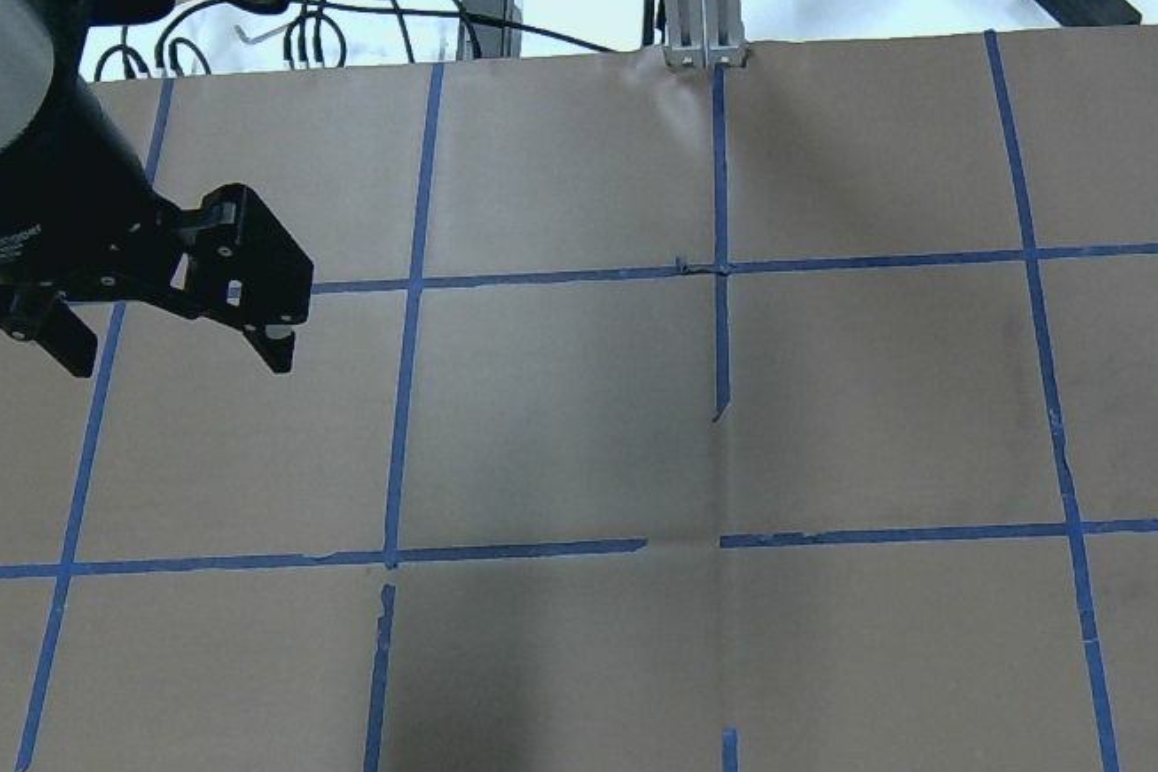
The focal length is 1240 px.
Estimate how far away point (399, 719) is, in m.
0.841
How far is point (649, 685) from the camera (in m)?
0.840
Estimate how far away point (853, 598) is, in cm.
86.2
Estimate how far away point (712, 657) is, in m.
0.850
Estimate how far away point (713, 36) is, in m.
1.037
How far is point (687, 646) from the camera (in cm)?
85.3
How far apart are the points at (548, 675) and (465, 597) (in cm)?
8.5
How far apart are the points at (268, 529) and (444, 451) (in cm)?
13.9
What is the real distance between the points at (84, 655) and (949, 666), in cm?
60.3
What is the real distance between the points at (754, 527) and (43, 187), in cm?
55.5
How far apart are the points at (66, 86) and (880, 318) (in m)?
0.646
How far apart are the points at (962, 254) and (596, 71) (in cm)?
36.5
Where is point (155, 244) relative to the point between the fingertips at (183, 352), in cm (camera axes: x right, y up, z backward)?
3.0, 2.4, 9.7
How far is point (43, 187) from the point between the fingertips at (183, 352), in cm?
15.6
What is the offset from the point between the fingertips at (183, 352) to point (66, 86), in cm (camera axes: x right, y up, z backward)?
2.3, 6.3, 14.9
